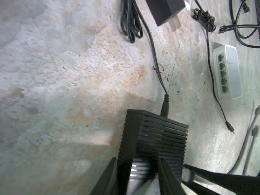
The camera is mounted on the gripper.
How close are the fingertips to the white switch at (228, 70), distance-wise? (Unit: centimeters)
23.8 cm from the fingertips.
